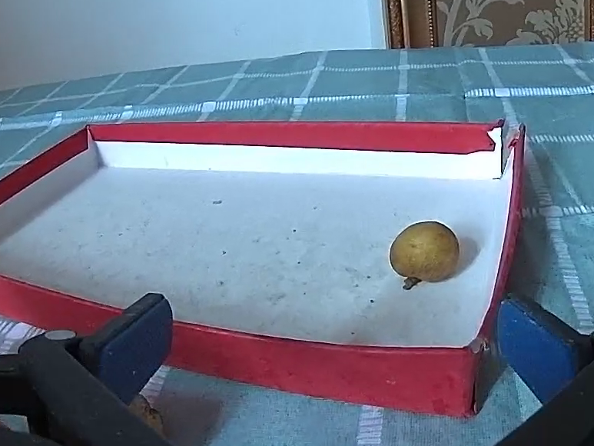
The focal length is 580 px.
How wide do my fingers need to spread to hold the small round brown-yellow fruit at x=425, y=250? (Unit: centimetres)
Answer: Around 3.1 centimetres.
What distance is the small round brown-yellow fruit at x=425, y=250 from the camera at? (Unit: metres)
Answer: Around 0.242 metres.
